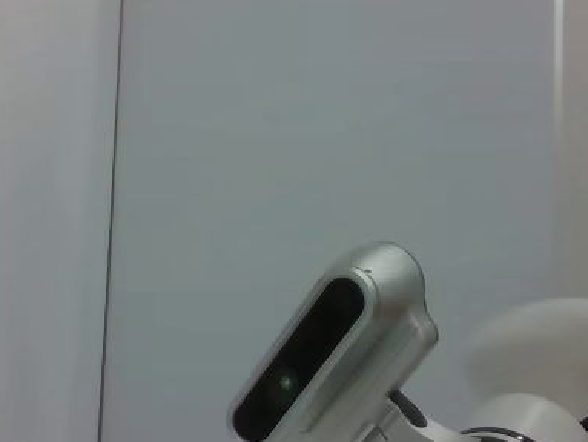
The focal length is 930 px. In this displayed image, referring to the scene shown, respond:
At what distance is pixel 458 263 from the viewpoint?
78.3 centimetres

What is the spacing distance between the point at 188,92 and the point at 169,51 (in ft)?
0.153

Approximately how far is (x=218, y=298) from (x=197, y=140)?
0.491ft

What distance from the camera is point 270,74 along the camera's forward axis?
0.857 meters

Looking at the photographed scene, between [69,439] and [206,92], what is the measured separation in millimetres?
336

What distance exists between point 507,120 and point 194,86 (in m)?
0.284

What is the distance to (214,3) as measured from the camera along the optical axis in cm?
88.6

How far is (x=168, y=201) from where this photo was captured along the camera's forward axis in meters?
0.859

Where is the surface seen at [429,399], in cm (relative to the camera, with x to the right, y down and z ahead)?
(11.0, 14.6, 76.7)

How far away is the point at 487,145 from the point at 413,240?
9.9cm

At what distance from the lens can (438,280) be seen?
78.3 cm

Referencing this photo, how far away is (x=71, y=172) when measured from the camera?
0.797 metres

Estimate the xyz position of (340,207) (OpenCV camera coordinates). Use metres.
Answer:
(0.040, -0.011, 0.817)

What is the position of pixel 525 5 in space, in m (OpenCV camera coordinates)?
(0.193, -0.181, 0.811)

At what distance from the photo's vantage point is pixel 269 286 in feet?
2.686

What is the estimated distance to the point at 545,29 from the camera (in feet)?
2.635

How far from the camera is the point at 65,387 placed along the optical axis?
0.775m

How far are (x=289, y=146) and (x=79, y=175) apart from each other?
18.8 cm
